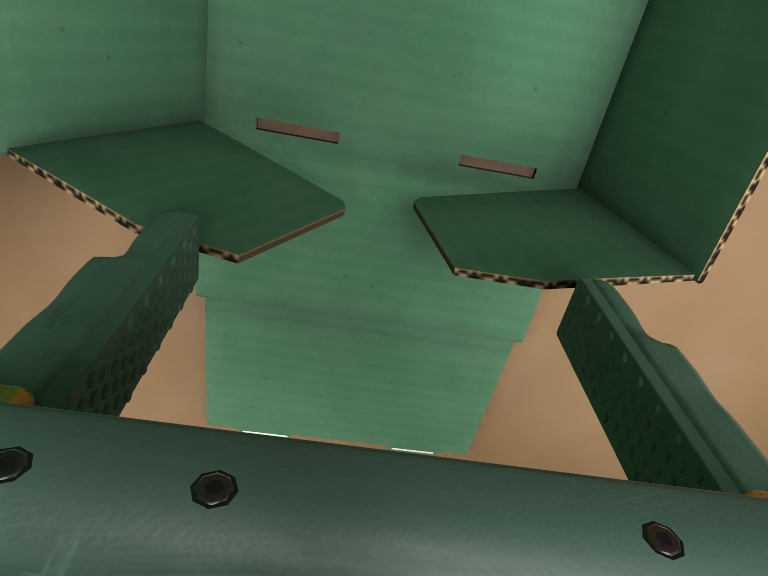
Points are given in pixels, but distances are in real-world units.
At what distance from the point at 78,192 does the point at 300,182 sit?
71 millimetres

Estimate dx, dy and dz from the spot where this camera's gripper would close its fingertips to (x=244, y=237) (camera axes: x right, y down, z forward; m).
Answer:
(-0.041, -0.011, 0.002)

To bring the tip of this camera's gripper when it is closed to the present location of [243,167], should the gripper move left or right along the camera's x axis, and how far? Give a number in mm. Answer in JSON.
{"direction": "left", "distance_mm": 51}

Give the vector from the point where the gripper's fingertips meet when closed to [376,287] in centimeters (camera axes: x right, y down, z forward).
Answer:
(-0.5, 0.3, 10.3)

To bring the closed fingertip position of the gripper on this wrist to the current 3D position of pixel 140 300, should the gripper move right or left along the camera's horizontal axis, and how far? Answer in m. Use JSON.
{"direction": "left", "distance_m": 0.049}

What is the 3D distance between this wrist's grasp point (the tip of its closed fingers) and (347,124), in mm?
91

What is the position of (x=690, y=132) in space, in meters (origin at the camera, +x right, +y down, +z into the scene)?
(0.099, -0.050, 0.176)

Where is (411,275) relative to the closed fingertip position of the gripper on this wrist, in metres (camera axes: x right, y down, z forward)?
(0.011, -0.003, 0.101)

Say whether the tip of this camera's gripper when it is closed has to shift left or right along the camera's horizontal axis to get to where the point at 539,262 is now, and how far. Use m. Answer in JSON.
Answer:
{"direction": "right", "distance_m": 0.048}

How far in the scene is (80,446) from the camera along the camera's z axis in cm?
5.8

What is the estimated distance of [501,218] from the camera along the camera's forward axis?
20.3cm

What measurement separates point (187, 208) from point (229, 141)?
0.057 m

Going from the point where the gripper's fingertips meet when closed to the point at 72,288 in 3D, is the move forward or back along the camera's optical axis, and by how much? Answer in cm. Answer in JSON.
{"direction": "back", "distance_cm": 4.9}

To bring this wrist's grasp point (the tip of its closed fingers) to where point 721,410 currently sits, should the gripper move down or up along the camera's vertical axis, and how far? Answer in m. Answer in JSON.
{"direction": "down", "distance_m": 0.027}

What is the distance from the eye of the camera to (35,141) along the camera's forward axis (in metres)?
0.162

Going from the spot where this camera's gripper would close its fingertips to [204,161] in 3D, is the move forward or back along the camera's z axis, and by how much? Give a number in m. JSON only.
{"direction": "forward", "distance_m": 0.033}

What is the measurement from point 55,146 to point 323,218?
0.083 metres

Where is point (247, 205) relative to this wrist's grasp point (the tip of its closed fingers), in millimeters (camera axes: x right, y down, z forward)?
(-44, -23, 17)

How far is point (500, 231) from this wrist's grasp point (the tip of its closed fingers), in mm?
60

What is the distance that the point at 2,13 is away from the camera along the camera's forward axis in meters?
0.141
